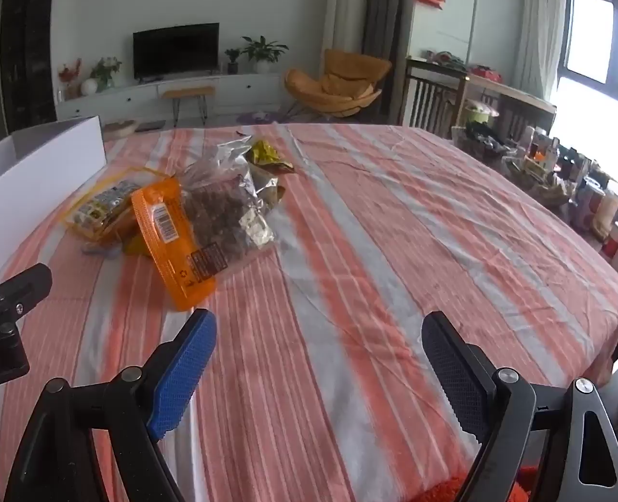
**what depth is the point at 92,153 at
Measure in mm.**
Roughly 382 mm.

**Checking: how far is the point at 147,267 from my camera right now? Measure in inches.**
Approximately 10.1 in.

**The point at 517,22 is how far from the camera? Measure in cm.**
Approximately 186.7 cm.

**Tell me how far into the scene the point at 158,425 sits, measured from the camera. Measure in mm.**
61 mm.

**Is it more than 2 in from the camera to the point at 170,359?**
yes

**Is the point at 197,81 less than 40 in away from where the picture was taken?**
no

